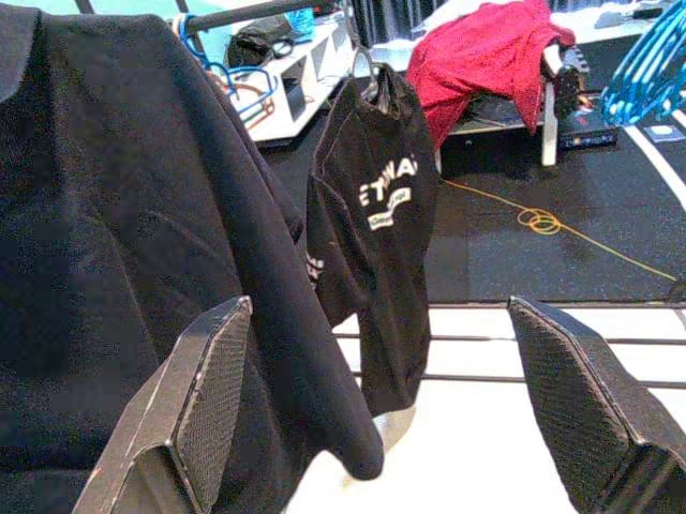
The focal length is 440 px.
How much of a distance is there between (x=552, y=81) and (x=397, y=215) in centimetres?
104.7

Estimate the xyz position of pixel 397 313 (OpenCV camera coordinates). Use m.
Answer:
(0.093, 0.114, 0.780)

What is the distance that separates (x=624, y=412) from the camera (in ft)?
0.234

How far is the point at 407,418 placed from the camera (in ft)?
3.383

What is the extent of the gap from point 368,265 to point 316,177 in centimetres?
16.5

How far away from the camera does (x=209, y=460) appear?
3.12 inches

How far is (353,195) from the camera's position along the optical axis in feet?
2.034

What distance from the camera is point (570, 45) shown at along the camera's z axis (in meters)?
1.517

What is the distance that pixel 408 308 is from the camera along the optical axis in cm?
78.4

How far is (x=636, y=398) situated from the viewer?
0.245 ft

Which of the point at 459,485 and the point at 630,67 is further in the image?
the point at 459,485

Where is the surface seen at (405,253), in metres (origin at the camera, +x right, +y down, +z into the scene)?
(0.102, 0.006, 0.732)

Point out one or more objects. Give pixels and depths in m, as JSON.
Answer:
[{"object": "black T-shirt", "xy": [375, 213], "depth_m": 0.660}]

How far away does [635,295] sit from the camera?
1.173m

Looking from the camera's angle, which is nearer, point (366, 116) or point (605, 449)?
point (605, 449)

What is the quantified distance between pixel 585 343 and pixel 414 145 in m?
0.618

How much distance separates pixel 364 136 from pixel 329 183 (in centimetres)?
8.6

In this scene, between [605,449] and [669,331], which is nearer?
[605,449]
